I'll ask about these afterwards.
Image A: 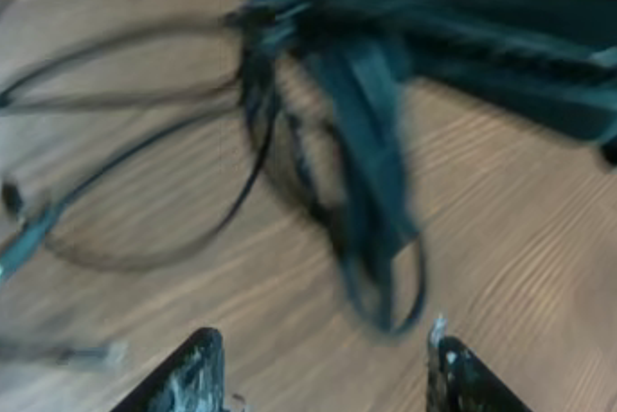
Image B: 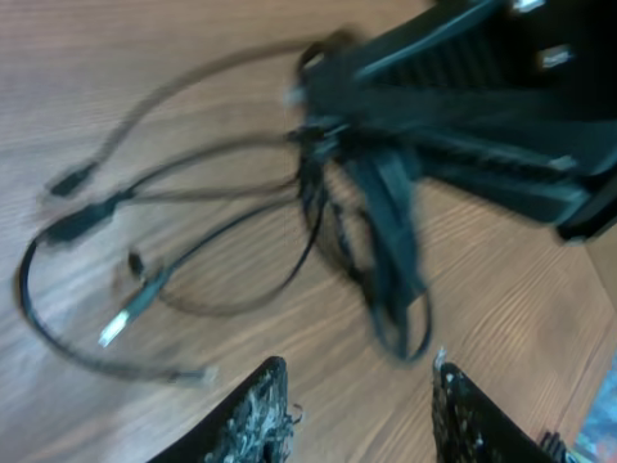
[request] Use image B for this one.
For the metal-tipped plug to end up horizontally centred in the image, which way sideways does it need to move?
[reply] right
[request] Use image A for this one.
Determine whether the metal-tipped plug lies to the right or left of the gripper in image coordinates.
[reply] left
